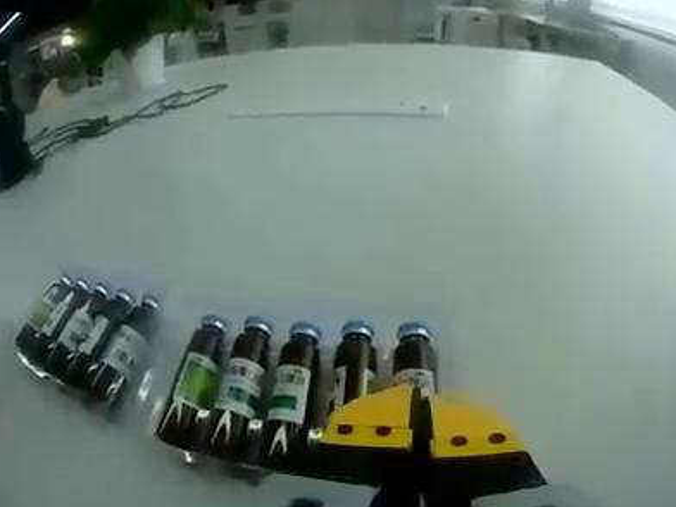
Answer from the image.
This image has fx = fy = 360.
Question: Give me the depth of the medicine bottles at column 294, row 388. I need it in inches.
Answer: 5.5

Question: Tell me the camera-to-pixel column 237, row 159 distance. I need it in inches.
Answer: 14.1

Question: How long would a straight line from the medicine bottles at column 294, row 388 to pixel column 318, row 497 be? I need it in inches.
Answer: 1.8

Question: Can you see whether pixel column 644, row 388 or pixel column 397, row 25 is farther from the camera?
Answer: pixel column 397, row 25

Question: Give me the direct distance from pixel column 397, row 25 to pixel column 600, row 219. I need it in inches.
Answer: 46.9

